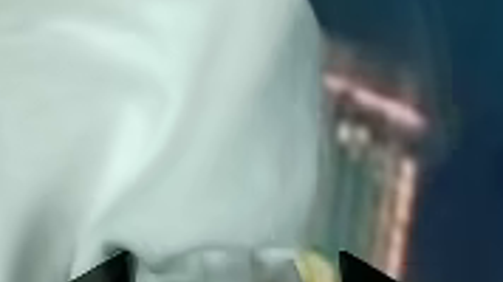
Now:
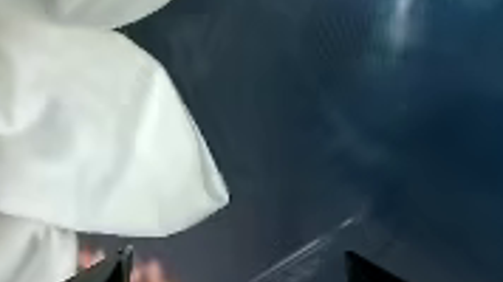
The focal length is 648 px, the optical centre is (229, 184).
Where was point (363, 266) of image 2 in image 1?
on the gripper
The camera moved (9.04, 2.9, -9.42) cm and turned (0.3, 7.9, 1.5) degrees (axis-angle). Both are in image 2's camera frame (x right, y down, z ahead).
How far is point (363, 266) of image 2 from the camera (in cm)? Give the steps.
Match in image 1: it moves with the camera, so can't triangulate
Estimated depth ≈ 18.3 cm
